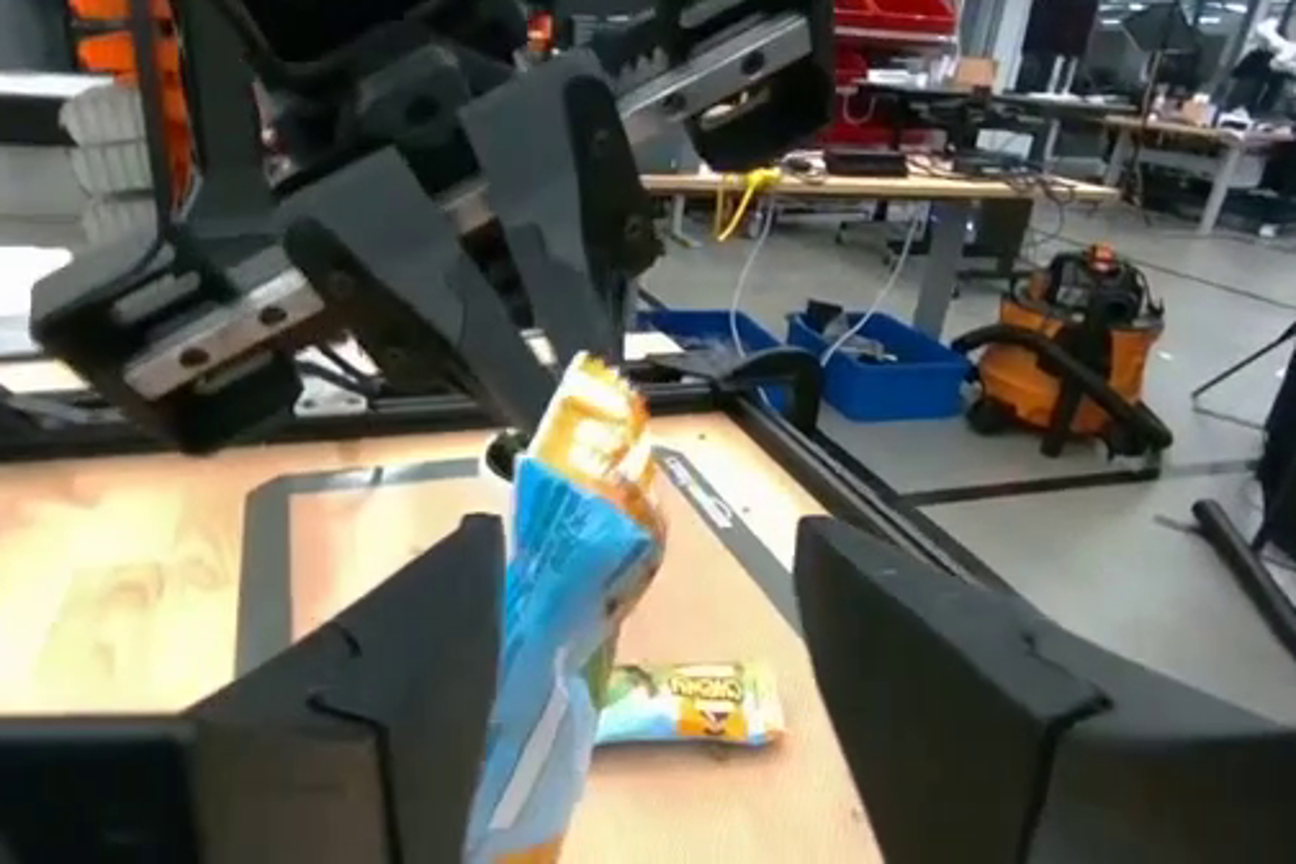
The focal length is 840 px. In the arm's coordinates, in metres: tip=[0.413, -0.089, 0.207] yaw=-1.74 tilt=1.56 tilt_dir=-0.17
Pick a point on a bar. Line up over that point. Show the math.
Bar: at (564, 585)
Going straight down, the gripper lands: below the image
Error right in the image: about -0.012 m
Error up in the image: about 0.008 m
Image right, in the arm's axes = (cos(yaw), sin(yaw)) = (cos(-1.74), sin(-1.74)) = (-0.168, -0.986)
Image up, in the arm's axes = (-sin(yaw), cos(yaw)) = (0.986, -0.168)
Move = error right * image right + error up * image up = -0.012 * (-0.168, -0.986) + 0.008 * (0.986, -0.168) = (0.010, 0.010) m
Target = tip + move = (0.413, -0.089) + (0.010, 0.010) = (0.423, -0.079) m
Distance to move = sqrt(0.010^2 + 0.010^2) = 0.014 m
Lined up before the move (within 0.02 m)? 0.014 < 0.02, so yes
